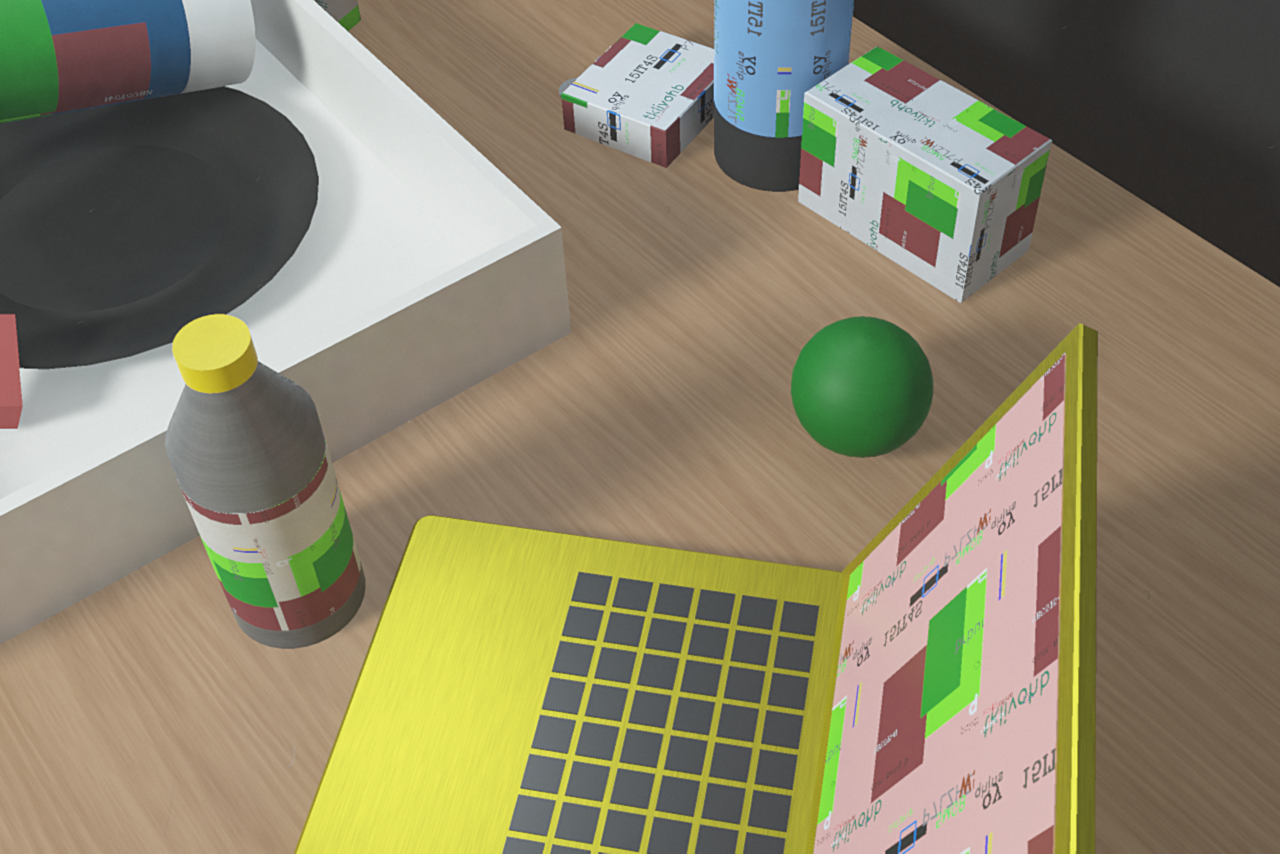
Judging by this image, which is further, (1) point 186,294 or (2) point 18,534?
(1) point 186,294

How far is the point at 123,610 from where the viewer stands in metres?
0.718

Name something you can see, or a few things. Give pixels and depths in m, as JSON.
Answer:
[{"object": "bottle", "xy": [262, 489], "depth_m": 0.617}, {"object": "box", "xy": [921, 171], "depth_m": 0.796}]

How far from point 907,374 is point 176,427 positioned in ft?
1.075

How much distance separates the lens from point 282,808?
2.128 ft

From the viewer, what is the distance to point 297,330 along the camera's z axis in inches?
32.72

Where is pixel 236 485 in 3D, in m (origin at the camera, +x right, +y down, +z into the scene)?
(-0.160, 0.023, 0.612)

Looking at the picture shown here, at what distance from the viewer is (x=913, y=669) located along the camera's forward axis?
1.912 feet

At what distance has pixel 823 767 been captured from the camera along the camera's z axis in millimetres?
633

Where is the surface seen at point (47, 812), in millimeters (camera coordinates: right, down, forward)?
(-251, 163, 651)

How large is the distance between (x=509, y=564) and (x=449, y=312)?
0.435ft

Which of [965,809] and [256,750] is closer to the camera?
[965,809]

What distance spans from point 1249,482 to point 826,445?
20.6cm

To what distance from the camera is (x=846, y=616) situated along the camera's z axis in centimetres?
67.5

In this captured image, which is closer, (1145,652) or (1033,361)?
(1145,652)

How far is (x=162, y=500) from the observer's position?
71.6 cm

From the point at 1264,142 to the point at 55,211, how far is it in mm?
736

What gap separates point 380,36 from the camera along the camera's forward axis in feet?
3.320
